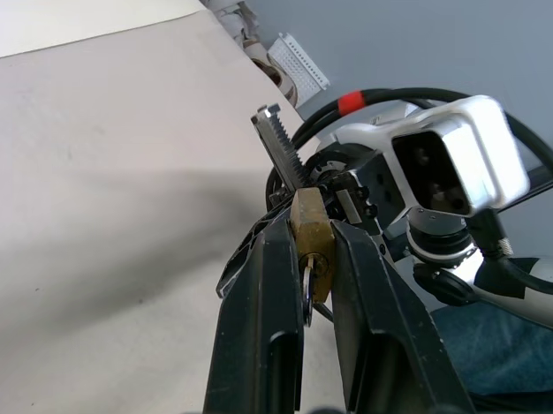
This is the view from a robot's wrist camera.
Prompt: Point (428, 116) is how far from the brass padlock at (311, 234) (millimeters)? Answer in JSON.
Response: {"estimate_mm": 92}

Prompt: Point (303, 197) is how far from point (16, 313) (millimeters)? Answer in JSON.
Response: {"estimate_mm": 156}

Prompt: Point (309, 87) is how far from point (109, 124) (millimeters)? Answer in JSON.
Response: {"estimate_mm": 958}

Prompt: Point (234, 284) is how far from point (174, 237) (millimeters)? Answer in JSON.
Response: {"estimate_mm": 207}

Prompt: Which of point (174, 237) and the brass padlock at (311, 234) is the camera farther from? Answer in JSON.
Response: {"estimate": "point (174, 237)"}

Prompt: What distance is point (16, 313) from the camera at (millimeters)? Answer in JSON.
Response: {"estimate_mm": 166}

